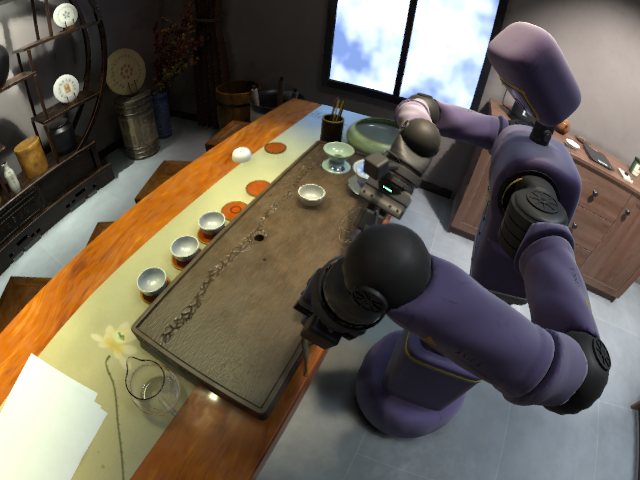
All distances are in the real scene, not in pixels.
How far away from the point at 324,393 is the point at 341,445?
225 mm

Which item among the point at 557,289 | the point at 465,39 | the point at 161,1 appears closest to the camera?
the point at 557,289

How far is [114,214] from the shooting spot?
181.2cm

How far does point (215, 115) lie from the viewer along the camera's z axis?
2.566 m

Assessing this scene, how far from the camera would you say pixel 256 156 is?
102.7 centimetres

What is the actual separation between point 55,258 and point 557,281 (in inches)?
87.19

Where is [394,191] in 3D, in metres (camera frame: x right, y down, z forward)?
(0.107, -0.070, 0.457)

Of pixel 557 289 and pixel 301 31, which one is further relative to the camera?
pixel 301 31

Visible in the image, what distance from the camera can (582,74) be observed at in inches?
49.41

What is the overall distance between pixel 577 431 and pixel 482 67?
1.995 meters

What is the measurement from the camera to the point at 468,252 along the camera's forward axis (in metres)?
1.830

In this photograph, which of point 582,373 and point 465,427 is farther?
point 465,427

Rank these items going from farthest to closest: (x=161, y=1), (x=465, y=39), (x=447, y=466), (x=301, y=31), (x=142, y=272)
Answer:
1. (x=161, y=1)
2. (x=301, y=31)
3. (x=465, y=39)
4. (x=447, y=466)
5. (x=142, y=272)

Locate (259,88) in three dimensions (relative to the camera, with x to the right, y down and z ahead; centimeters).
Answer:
(-43.7, -109.4, 215.0)

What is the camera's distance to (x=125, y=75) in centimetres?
188.5

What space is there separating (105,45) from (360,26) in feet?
5.450

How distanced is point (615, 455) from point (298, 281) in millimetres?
1850

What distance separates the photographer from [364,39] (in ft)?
5.735

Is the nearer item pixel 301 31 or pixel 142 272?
pixel 142 272

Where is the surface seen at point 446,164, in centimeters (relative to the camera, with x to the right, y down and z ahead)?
(86.0, -51.3, 206.0)

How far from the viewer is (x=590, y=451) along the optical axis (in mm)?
934

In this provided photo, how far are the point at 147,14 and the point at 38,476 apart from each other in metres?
3.041

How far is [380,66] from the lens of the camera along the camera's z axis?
182.5cm
